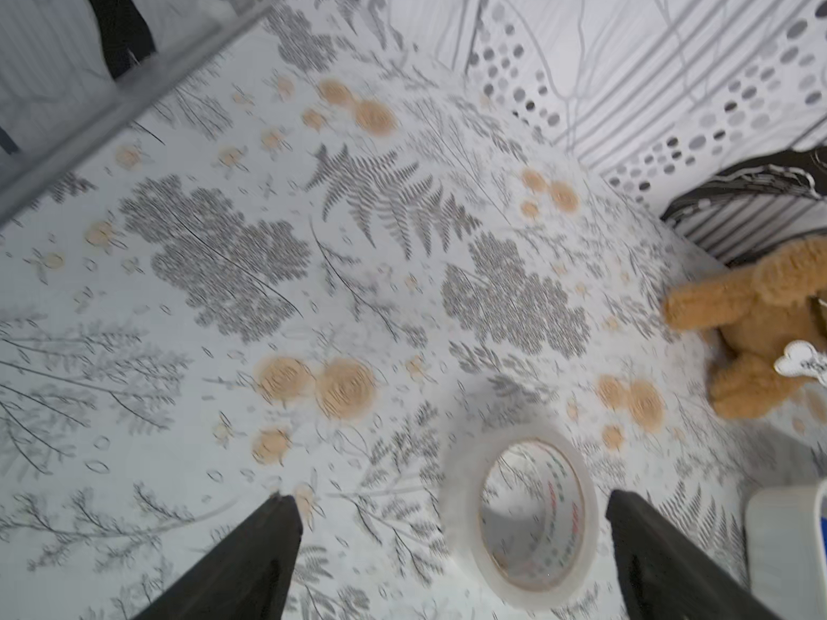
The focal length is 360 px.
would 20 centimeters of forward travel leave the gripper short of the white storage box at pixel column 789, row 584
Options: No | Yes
No
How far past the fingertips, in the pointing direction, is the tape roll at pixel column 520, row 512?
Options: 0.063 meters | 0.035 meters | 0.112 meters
0.112 meters
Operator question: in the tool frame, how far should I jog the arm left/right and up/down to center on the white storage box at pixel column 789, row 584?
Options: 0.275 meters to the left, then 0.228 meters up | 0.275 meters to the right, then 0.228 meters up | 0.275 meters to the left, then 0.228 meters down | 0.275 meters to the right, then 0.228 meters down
0.275 meters to the right, then 0.228 meters down
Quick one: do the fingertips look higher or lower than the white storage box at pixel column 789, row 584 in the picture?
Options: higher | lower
higher
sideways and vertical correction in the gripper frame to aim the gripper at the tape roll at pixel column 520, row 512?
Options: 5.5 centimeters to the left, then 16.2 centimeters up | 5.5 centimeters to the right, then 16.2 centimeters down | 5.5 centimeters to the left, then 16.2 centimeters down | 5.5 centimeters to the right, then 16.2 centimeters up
5.5 centimeters to the right, then 16.2 centimeters down
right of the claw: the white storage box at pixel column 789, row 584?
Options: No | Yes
Yes
